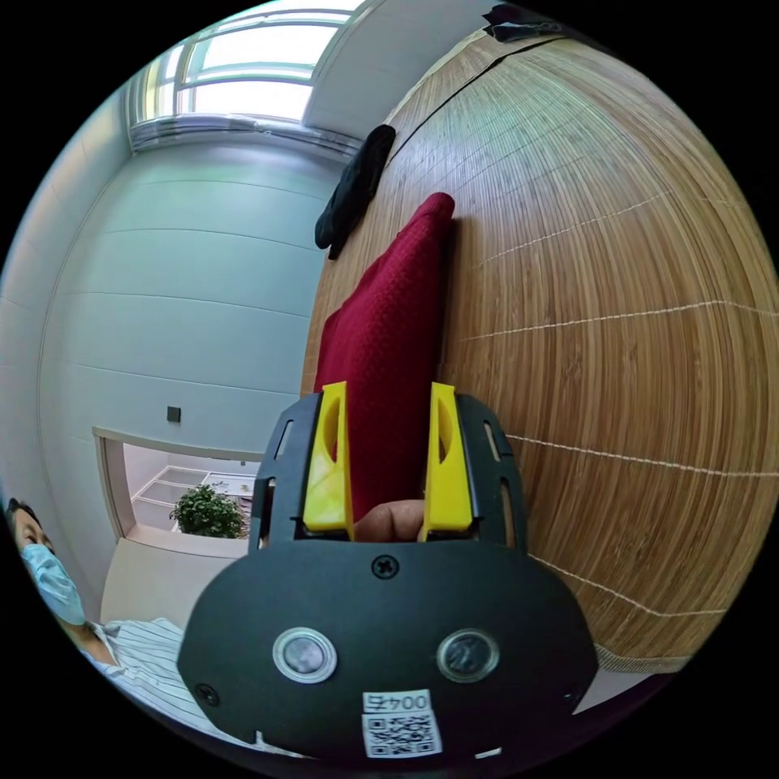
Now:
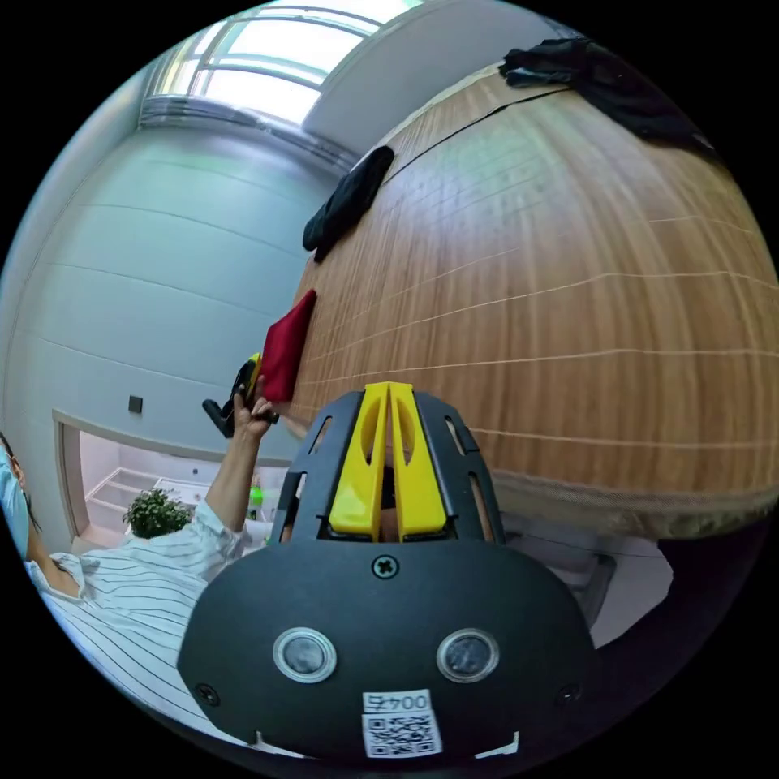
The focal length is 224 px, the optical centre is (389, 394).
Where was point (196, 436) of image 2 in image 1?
[237, 438]
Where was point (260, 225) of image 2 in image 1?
[278, 226]
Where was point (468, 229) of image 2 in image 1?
[481, 202]
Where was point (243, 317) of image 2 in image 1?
[272, 320]
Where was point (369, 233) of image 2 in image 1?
[375, 222]
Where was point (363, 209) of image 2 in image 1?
[369, 197]
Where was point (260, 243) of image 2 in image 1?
[282, 244]
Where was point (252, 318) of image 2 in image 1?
[282, 320]
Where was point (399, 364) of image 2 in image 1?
hidden
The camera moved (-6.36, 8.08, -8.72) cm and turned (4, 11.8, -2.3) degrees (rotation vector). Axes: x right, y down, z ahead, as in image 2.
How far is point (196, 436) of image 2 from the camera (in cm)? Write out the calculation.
Match in image 1: (237, 438)
Lens distortion: too large to triangulate
Depth ≈ 128.8 cm
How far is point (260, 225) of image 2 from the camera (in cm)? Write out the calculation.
Match in image 1: (278, 226)
Lens distortion: too large to triangulate
Depth ≈ 151.4 cm
